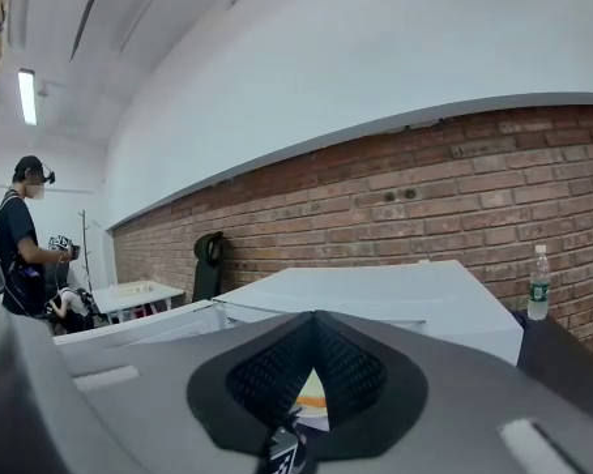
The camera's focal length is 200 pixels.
Operator: From where the camera is, is point x=170, y=223 the more distant one compared to point x=459, y=179?
Robot: yes
Operator: What is the Euclidean distance between point x=358, y=43 and point x=197, y=238, in inches? Digits only.
Robot: 54.2
Operator: What is the depth value of point x=197, y=238, in inches? Digits only.
Robot: 50.7
Operator: point x=207, y=89 or point x=358, y=192 nearer to camera
Robot: point x=358, y=192
Operator: Let me check the distance from point x=207, y=89 to point x=459, y=179. Give it in inches. Digits only.
Robot: 54.0
Operator: Depth reading at point x=470, y=176, in inches? Digits only.
Robot: 19.3
Operator: Point x=358, y=43 is how far from the camera, in inches? Digits only.
Robot: 19.7
